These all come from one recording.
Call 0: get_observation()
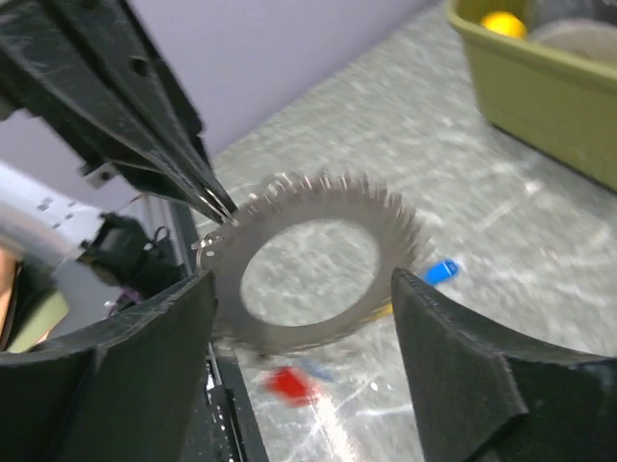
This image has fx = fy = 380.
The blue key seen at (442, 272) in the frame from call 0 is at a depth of 428 millimetres.
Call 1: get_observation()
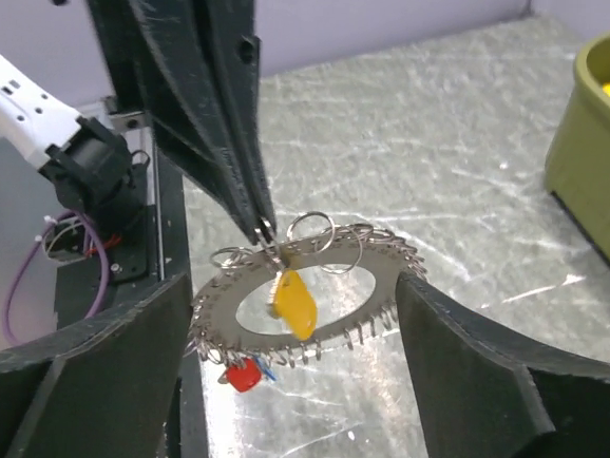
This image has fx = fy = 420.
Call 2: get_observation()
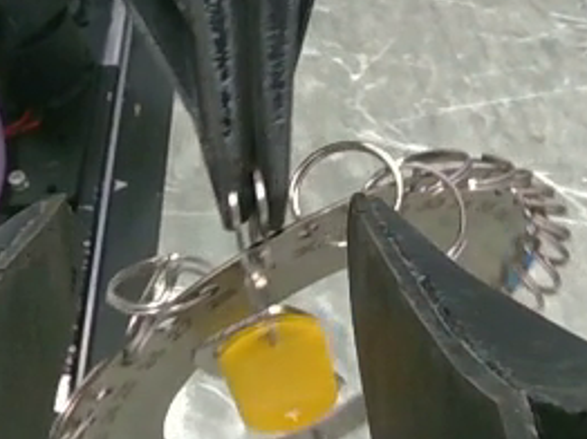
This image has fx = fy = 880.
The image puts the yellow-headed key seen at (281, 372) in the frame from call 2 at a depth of 178 millimetres.
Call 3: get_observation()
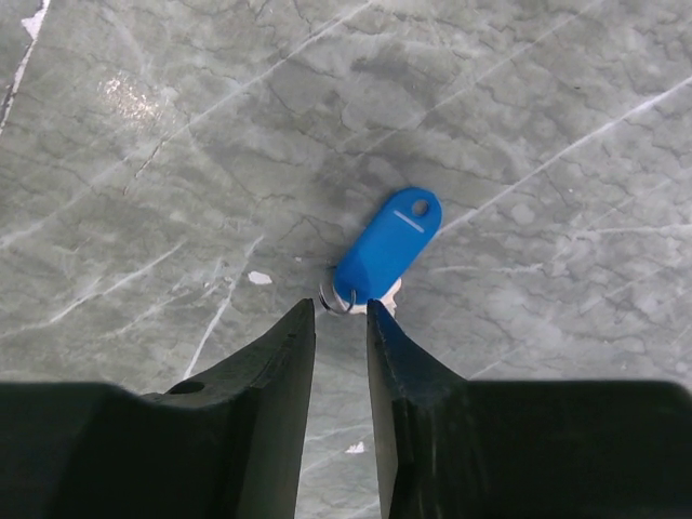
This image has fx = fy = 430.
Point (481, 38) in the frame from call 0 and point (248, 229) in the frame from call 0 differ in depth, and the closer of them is point (248, 229) in the frame from call 0.
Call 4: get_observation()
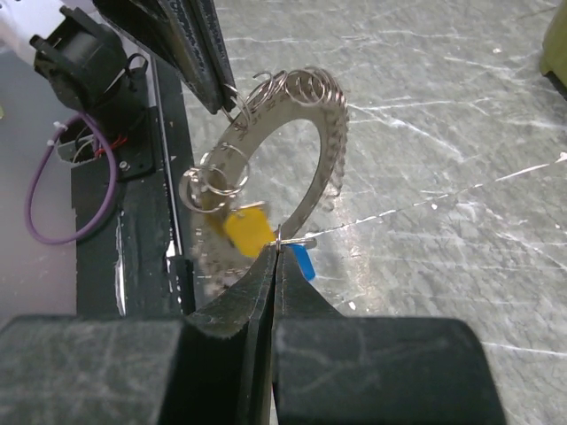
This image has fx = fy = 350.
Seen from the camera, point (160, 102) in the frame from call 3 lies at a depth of 118 millimetres.
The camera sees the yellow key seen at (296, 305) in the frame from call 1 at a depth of 201 millimetres.
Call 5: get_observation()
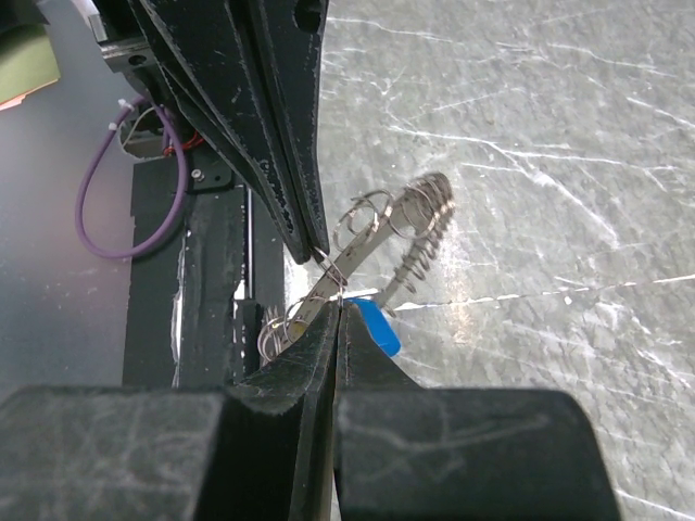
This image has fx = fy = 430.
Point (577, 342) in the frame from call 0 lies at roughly 337 millimetres from the camera.
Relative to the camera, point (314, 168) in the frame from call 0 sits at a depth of 639 millimetres.
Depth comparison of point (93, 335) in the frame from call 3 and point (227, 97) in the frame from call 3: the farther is point (93, 335) in the frame from call 3.
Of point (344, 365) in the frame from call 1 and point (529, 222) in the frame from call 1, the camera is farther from point (529, 222) in the frame from call 1.
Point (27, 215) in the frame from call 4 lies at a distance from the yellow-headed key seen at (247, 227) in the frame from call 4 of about 411 millimetres.
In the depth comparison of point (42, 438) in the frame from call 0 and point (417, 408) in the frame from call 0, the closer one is point (42, 438) in the frame from call 0.
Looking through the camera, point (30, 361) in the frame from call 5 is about 411 millimetres away.
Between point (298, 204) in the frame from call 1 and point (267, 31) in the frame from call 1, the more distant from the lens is point (267, 31) in the frame from call 1.
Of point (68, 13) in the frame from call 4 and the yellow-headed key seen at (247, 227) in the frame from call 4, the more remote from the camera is point (68, 13) in the frame from call 4.
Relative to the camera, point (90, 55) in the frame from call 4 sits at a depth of 373 millimetres.
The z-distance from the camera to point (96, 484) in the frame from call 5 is 30 millimetres.
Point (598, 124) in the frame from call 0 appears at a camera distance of 342 millimetres.
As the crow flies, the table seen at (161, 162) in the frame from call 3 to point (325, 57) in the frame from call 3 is 57 millimetres.
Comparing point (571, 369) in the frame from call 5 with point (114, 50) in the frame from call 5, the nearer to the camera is point (114, 50) in the frame from call 5.
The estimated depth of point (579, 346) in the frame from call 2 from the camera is 88 millimetres.
